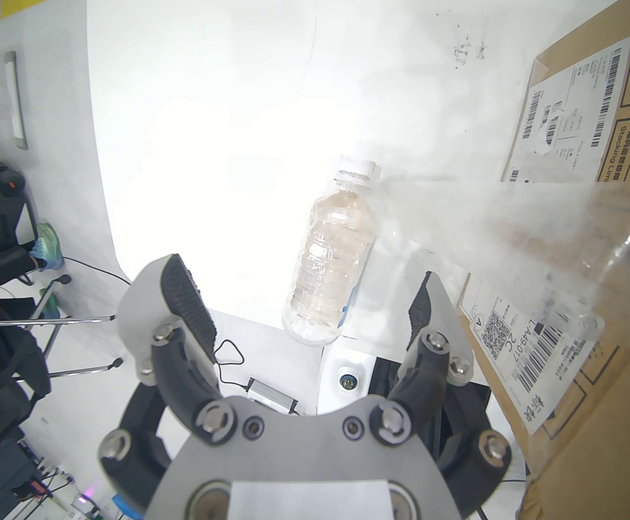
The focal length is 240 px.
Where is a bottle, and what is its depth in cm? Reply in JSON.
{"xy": [342, 224], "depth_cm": 19.5}
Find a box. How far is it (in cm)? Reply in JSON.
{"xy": [541, 396], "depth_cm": 11.4}
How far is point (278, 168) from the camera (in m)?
0.243
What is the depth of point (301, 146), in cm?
23.0
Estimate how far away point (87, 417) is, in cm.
190.9
